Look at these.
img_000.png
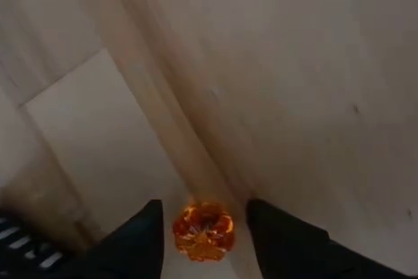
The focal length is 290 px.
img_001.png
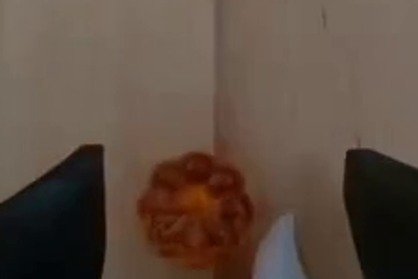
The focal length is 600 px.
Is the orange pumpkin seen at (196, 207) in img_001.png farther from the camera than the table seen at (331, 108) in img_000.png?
yep

